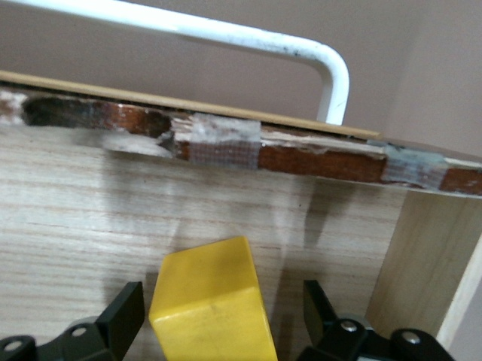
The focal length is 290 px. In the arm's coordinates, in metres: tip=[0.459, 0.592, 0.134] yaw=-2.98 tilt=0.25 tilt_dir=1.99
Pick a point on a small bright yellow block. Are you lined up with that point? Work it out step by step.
Small bright yellow block: pixel (206, 313)
Where the gripper would land: (223, 287)
Offset right in the image ≈ -0.007 m
Offset up in the image ≈ 0.018 m (measured parallel to the ground, though from here the point appears below the landing spot)
Image right, in the arm's axes = (cos(yaw), sin(yaw)) = (cos(-2.98), sin(-2.98)) = (-0.987, -0.161)
Image up, in the arm's axes = (-sin(yaw), cos(yaw)) = (0.161, -0.987)
Move = offset right × image right + offset up × image up = -0.007 × (-0.987, -0.161) + 0.018 × (0.161, -0.987) = (0.010, -0.017) m
Target = tip + move = (0.459, 0.592) + (0.010, -0.017) = (0.469, 0.575) m
Distance to move = √(0.010² + (-0.017)²) = 0.01972 m
Lined up (within 0.02 m)? 0.01972 < 0.02, so yes
